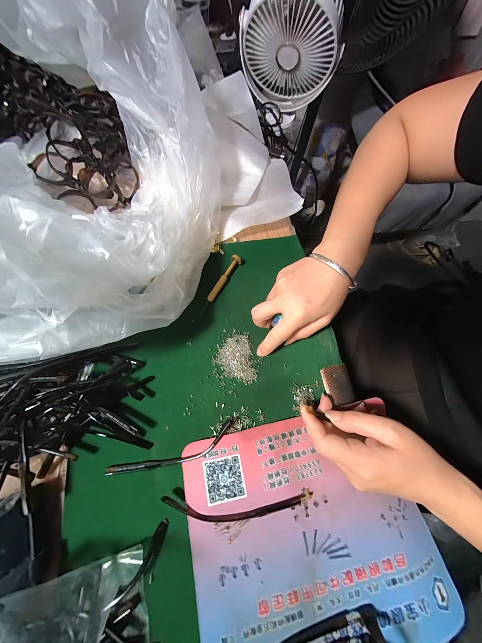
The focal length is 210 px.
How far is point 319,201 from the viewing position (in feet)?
2.405

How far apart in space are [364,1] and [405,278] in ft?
3.825

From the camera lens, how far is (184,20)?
13.60 inches

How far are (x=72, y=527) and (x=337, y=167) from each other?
1619 millimetres

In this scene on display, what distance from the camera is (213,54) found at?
1.233 feet

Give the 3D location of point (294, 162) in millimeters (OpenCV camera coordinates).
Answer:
(285, -837, 1120)

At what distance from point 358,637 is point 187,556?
15.9 centimetres

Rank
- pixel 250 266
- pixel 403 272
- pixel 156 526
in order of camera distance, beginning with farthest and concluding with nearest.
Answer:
pixel 403 272 → pixel 250 266 → pixel 156 526

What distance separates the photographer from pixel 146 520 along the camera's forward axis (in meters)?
0.206

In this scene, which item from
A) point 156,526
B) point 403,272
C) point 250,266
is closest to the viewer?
point 156,526

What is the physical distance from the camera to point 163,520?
0.675ft

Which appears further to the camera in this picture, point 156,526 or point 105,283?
point 156,526

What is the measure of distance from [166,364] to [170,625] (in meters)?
0.224

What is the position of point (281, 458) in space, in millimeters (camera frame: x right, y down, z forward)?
(43, 146, 226)

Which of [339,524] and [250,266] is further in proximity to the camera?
[250,266]

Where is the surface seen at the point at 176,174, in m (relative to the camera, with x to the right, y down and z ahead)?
(-0.078, -0.180, 0.258)

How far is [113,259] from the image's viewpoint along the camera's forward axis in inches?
6.49

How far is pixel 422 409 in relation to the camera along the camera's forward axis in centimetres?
28.7

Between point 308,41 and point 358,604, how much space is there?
2.247 feet

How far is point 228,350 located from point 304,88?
504 millimetres

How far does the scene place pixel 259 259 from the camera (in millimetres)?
311

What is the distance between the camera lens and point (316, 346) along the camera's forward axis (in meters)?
0.271

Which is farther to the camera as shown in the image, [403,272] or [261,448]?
[403,272]
